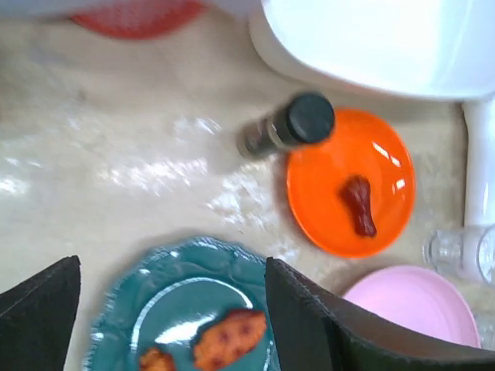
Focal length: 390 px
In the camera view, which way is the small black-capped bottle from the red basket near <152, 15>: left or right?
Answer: right
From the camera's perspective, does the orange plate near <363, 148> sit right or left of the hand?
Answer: right
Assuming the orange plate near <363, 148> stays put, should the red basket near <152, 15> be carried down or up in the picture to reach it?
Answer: down
